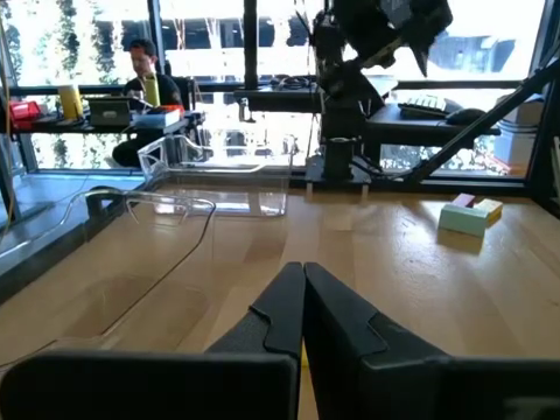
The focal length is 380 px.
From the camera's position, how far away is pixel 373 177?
770 mm

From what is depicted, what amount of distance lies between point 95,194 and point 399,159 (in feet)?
2.860

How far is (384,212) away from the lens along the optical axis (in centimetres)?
66.2

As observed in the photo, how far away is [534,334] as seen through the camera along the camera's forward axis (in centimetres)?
37.1

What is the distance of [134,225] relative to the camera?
0.609 metres

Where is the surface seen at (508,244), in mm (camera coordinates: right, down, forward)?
(324, 49, 548)

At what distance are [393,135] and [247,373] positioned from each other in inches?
45.84

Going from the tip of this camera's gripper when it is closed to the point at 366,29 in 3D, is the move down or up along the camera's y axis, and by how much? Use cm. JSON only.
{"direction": "up", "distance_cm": 26.5}

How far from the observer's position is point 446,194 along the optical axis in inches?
29.42

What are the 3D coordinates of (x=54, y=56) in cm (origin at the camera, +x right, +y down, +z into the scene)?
(-202.4, -137.6, 327.7)

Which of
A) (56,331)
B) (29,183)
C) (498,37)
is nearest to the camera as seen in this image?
(56,331)

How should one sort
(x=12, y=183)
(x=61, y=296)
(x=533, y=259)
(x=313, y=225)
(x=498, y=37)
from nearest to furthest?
(x=61, y=296) < (x=533, y=259) < (x=313, y=225) < (x=12, y=183) < (x=498, y=37)

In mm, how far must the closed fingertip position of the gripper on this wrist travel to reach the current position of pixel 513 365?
76

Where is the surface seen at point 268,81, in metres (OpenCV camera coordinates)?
(-0.043, -0.479, 1.405)

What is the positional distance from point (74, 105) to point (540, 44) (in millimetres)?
3492

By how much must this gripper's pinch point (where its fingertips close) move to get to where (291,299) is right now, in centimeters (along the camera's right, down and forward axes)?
(-0.3, -0.1, -3.1)

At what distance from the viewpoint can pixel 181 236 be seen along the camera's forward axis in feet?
1.888

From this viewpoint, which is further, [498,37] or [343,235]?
[498,37]

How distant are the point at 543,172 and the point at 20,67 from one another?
4.059 meters

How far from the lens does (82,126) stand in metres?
2.017

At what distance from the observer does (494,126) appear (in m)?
0.734

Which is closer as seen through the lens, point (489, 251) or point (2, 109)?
point (489, 251)

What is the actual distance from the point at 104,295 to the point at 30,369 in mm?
438

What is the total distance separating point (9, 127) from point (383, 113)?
2.000 metres

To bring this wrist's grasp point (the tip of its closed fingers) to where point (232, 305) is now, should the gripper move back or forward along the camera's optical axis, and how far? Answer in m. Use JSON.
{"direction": "forward", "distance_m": 0.303}

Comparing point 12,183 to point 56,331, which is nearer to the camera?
point 56,331

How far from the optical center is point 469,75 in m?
3.242
